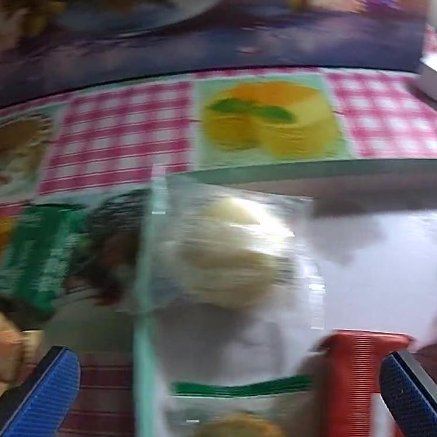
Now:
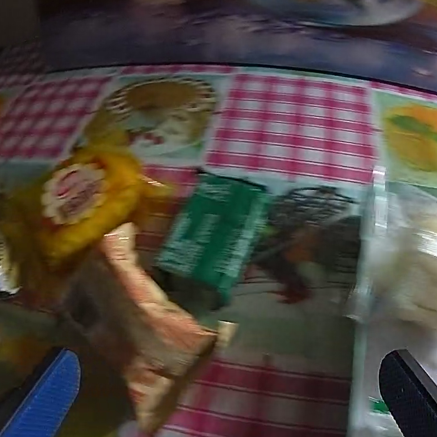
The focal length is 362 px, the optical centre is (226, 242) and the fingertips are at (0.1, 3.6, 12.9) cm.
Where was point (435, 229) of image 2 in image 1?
[207, 214]
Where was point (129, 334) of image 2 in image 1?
out of view
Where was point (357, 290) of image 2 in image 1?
[135, 285]
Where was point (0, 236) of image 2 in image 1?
out of view
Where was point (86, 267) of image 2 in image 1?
out of view
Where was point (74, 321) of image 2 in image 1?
out of view
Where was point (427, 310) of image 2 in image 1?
[214, 291]
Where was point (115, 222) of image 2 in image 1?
out of view
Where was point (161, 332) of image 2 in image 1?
out of view
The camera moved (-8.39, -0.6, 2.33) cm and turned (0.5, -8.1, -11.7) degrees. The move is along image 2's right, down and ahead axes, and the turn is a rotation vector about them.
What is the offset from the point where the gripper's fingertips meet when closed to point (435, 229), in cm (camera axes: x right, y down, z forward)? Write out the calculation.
Same point in image 1: (207, 214)
Lens distortion: too large to triangulate
Estimated depth ~ 15.2 cm
Right of the camera ~ 10.0 cm
Down from the camera ~ -0.7 cm
Offset = (right, down, depth) - fingertips = (10.0, -0.7, 15.2) - (0.1, 3.6, 12.9) = (9.9, -4.3, 2.3) cm
Would the fingertips close on that exact spot? no
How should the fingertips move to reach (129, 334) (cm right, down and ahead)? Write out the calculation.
Same point in image 1: out of view, so can't triangulate
Estimated depth ~ 14.7 cm
Right of the camera ~ -4.1 cm
Down from the camera ~ 3.9 cm
Offset = (right, down, depth) - fingertips = (-4.1, 3.9, 14.7) - (0.1, 3.6, 12.9) = (-4.2, 0.3, 1.8) cm
Would the fingertips close on that exact spot? no
